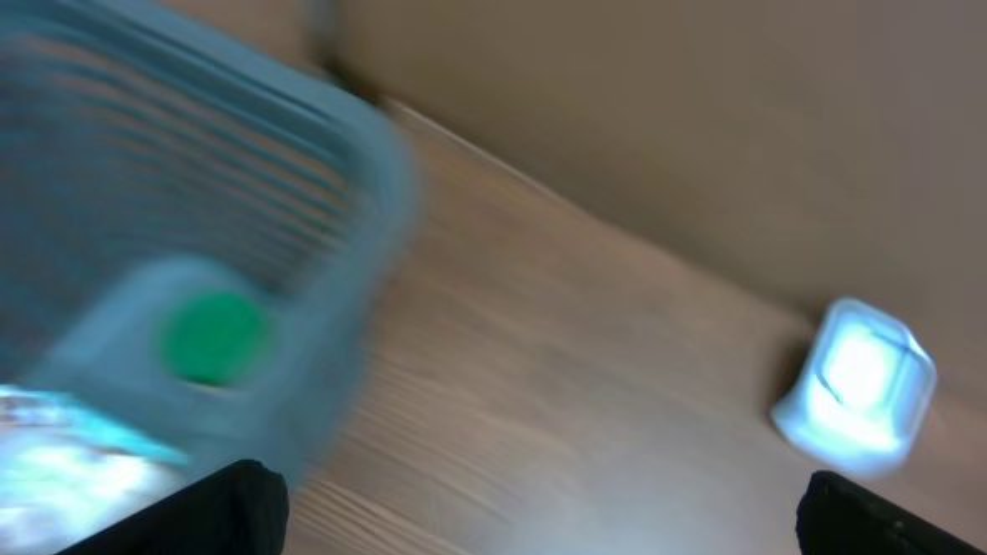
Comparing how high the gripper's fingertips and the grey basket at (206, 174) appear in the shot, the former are lower.
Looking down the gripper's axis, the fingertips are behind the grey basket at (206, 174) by 30 centimetres.
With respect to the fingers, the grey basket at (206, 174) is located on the left.
